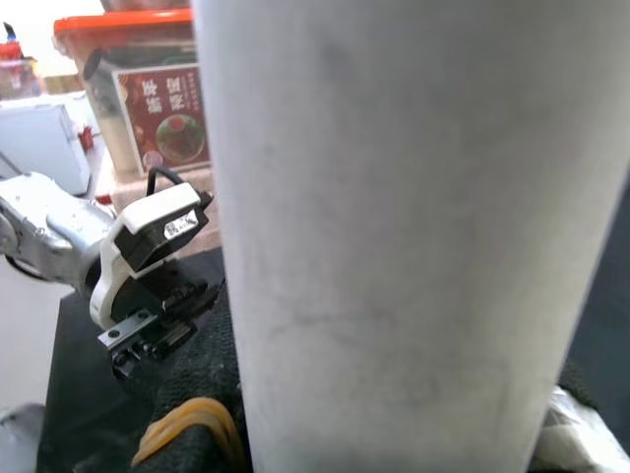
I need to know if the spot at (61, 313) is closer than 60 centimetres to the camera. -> yes
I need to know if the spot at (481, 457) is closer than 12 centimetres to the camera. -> yes
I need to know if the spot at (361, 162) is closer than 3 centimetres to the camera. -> no
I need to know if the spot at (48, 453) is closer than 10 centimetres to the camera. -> no
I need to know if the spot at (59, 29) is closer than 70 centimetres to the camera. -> yes
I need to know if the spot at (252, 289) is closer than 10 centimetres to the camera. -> yes
